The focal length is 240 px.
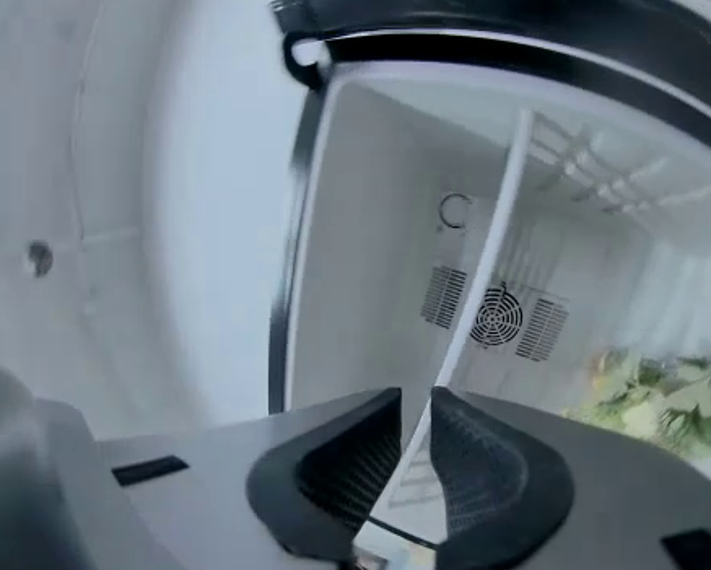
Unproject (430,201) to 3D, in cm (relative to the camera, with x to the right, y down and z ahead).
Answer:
(9.4, -11.0, 29.8)

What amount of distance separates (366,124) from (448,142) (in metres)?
0.080

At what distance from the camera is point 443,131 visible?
0.555ft

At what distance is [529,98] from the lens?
88 mm

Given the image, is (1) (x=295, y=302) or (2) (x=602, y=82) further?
(1) (x=295, y=302)

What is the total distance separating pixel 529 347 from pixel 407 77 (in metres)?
0.357

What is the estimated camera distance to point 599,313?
232 mm

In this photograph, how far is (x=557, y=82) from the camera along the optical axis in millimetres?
75

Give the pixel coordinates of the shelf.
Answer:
(487,253)

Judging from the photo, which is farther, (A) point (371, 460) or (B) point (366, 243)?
(B) point (366, 243)

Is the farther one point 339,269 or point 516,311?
point 516,311

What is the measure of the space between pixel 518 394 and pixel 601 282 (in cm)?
21.2

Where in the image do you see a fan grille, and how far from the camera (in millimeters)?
(498, 315), 303 millimeters

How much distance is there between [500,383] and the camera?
12.66 inches

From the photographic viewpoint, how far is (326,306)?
0.705 feet

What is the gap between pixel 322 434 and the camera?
7.2cm

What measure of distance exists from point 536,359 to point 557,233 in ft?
0.611

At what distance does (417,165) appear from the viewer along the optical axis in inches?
9.67

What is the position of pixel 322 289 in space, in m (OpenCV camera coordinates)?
(-0.026, 0.003, 0.203)
